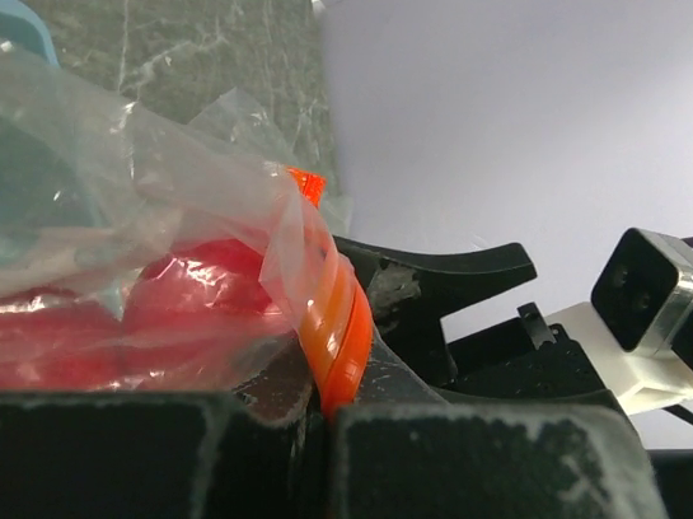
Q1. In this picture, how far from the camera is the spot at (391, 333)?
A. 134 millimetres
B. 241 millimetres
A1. B

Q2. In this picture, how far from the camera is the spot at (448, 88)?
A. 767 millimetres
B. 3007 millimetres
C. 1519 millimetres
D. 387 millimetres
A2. A

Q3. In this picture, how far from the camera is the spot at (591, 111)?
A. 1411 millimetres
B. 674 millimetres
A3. B

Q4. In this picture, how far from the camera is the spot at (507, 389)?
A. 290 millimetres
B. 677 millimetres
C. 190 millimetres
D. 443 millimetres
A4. C

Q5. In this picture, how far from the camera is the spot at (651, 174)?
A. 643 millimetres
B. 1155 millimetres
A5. A

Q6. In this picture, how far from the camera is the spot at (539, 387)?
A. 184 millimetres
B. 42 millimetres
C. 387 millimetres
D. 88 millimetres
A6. A

